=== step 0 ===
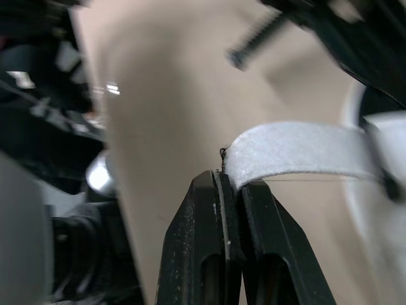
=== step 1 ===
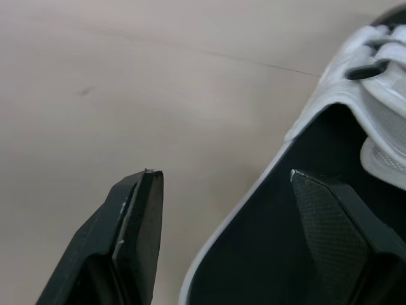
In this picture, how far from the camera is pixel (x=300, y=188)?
Close to 9.5 centimetres.

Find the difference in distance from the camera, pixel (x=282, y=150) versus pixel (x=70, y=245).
Close to 7.1 centimetres.

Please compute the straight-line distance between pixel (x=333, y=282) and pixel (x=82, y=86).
19.1 centimetres or so.

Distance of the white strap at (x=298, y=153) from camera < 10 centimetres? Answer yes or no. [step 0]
Yes.

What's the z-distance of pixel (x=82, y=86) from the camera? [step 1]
I'd say 18.5 centimetres.

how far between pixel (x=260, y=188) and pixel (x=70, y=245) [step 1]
I get 8.2 centimetres.

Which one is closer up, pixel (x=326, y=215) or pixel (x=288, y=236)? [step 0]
Pixel (x=288, y=236), by the look of it.

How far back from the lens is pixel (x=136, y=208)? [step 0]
Looks like 16.9 centimetres.

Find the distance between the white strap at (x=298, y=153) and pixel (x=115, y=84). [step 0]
Looks like 19.8 centimetres.

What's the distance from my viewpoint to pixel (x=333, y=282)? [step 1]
Depth: 7.1 centimetres.

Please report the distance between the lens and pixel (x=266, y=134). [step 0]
About 7.9 centimetres from the camera.

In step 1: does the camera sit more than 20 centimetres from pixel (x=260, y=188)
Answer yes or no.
No.

